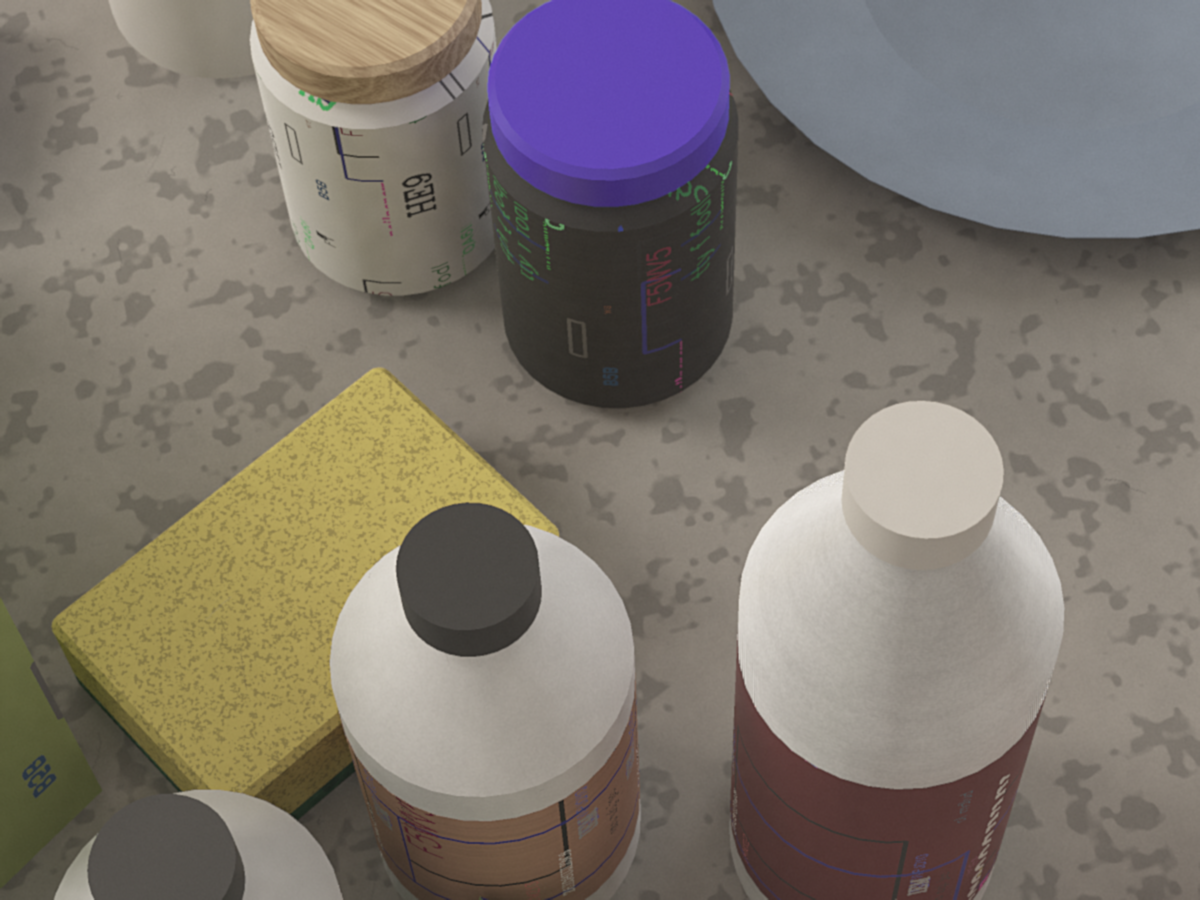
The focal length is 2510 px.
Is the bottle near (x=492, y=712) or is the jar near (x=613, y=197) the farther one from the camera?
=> The jar
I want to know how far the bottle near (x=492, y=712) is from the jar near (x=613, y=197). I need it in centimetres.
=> 14.6 cm
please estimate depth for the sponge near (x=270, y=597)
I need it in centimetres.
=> 64.1 cm
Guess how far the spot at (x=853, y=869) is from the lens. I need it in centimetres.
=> 57.0 cm
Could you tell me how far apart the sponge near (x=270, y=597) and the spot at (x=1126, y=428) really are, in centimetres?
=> 24.2 cm
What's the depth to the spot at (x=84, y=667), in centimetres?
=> 63.7 cm
